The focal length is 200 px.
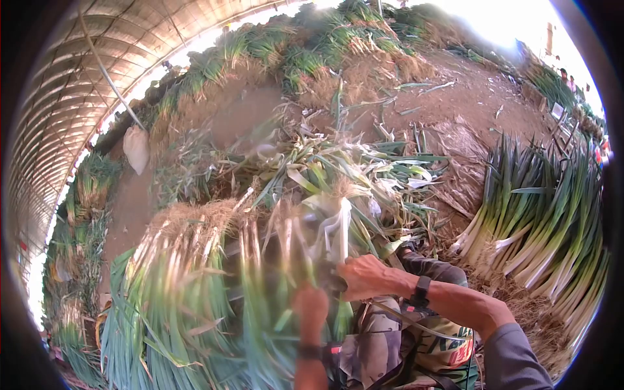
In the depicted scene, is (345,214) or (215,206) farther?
(215,206)

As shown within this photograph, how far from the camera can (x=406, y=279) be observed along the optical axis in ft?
1.043

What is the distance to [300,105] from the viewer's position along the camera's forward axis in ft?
4.763

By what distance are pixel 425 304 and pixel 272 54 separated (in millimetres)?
2303

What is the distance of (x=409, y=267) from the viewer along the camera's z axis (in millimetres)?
606

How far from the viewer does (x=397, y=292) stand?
1.017 feet

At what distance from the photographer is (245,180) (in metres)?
1.188

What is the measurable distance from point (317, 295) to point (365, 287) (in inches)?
5.55

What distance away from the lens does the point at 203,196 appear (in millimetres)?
1206

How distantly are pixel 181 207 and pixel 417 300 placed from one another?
79.5 centimetres

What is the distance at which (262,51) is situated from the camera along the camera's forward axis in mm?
1662

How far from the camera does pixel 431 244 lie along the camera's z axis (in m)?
0.750

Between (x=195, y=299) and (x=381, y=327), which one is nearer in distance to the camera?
(x=381, y=327)

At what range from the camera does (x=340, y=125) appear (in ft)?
4.063

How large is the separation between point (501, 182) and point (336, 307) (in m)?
0.886

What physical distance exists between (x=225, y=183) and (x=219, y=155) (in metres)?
0.279

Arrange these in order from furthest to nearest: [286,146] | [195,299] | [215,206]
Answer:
1. [286,146]
2. [215,206]
3. [195,299]

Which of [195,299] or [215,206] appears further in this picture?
[215,206]

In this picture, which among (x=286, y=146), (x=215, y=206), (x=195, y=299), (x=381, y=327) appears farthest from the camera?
(x=286, y=146)

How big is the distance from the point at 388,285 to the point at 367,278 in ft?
0.134

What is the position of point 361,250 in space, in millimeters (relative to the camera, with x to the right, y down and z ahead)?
(145, 139, 564)

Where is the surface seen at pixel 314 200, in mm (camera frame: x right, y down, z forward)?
(6, -8, 668)

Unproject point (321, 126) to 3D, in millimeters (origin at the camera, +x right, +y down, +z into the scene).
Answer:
(65, -523, 1303)
